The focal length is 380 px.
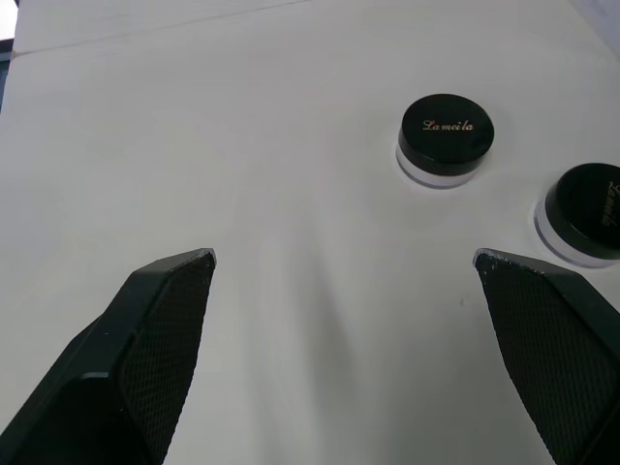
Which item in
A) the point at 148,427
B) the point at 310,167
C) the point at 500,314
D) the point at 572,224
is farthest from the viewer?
the point at 310,167

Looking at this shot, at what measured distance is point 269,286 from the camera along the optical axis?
204mm

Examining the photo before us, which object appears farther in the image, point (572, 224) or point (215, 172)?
point (215, 172)

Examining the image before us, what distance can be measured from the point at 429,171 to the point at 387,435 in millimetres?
135

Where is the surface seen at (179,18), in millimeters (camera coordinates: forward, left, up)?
(330, 113, 183)

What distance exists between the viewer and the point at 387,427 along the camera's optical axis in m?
0.165

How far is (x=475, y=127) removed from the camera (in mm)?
212

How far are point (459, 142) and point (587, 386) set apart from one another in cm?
16.8

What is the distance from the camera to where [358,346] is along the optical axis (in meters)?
0.185

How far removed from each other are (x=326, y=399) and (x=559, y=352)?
5.00 inches

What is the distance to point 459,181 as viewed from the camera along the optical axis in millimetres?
215

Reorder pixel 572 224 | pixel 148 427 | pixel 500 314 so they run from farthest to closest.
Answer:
pixel 572 224 → pixel 500 314 → pixel 148 427

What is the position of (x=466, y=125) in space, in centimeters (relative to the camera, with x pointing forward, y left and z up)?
(21.3, -8.8, 5.8)

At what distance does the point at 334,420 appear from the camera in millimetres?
171

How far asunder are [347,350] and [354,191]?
0.091 meters

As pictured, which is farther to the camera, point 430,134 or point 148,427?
point 430,134

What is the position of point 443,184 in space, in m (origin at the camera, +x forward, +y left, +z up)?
(0.218, -0.077, 0.026)

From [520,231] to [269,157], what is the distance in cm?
15.2

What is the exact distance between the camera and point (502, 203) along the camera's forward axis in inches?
8.42

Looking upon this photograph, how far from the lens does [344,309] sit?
194 mm

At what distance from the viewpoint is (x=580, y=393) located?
6.2 centimetres

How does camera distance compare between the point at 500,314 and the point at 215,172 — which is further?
the point at 215,172

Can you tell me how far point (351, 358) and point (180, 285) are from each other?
127 mm
